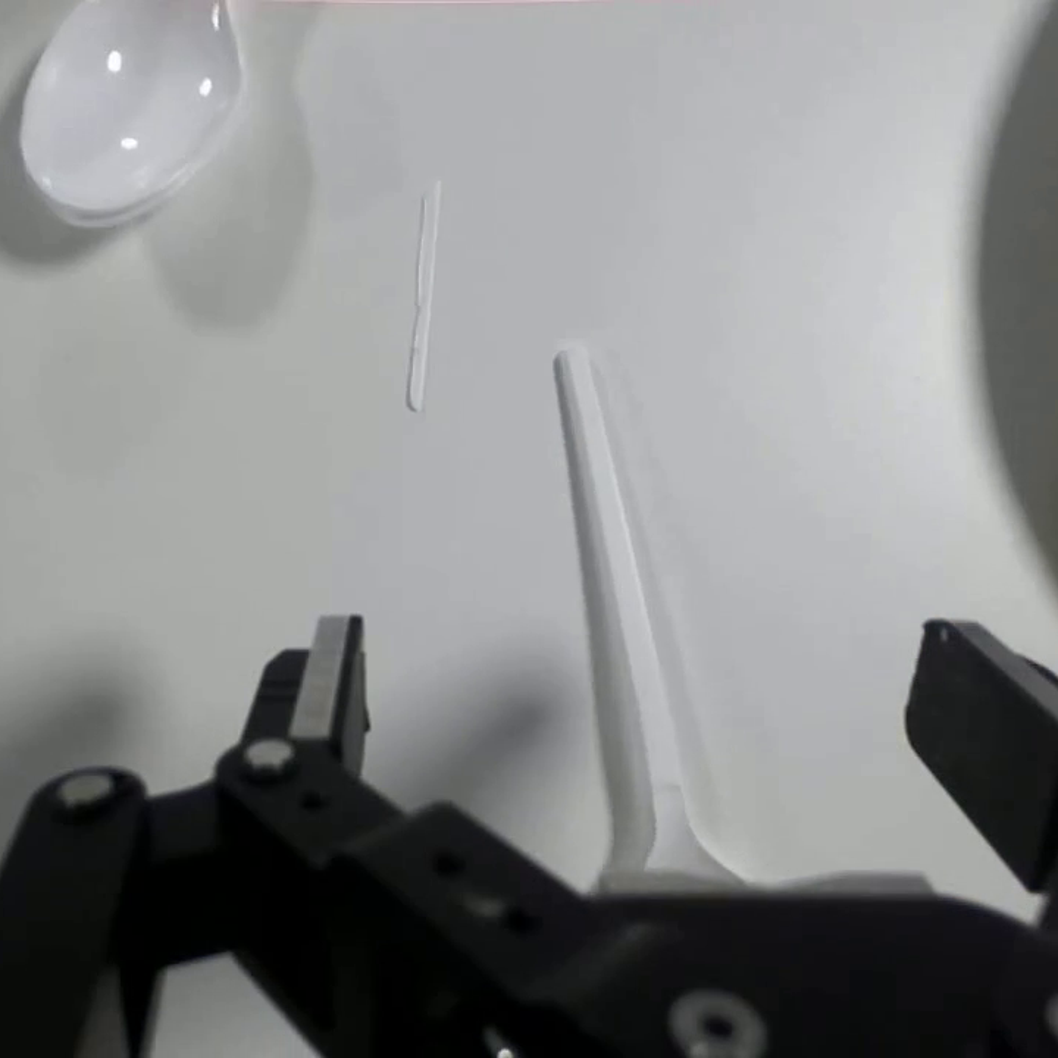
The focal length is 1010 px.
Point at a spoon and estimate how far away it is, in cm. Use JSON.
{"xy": [132, 93], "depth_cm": 19.8}
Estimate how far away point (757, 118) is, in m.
0.218
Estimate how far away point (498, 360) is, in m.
0.218
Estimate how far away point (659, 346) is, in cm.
21.8
